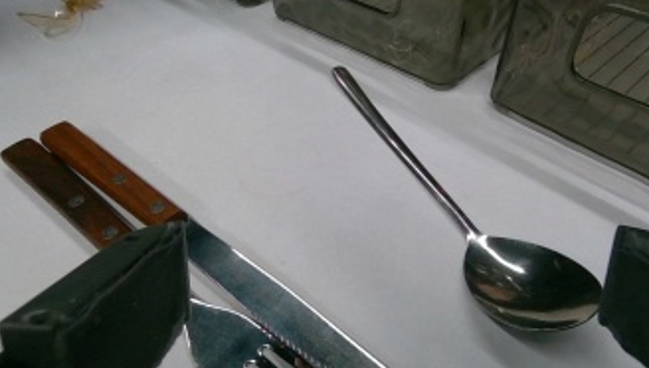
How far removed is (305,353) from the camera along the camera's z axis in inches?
5.34

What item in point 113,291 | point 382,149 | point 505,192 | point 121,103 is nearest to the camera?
point 113,291

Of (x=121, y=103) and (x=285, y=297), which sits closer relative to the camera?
(x=285, y=297)

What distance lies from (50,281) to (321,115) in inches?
5.44

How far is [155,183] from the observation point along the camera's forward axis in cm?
20.0

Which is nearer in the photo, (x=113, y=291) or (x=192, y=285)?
(x=113, y=291)

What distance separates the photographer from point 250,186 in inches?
7.61

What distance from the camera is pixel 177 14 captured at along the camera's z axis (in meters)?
0.327

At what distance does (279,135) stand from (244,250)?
0.229 feet

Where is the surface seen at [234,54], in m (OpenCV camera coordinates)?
(-0.056, -0.081, 0.278)

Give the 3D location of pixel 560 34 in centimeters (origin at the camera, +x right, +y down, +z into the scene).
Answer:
(9.6, -6.1, 17.1)

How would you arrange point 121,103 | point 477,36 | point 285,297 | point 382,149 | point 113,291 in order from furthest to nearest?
point 121,103
point 477,36
point 382,149
point 285,297
point 113,291

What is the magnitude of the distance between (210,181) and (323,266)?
71mm

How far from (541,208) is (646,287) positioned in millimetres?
102

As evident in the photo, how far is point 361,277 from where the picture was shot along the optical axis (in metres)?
0.155

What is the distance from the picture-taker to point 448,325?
0.139m

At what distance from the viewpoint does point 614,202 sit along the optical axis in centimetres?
16.8

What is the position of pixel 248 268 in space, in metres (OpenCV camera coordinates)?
(-0.028, 0.031, 0.161)

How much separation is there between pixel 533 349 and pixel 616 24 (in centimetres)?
23.5

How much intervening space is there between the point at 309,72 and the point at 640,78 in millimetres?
181

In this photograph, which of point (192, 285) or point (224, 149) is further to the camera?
point (224, 149)

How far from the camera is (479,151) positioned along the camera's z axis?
196mm

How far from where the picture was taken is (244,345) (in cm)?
13.9
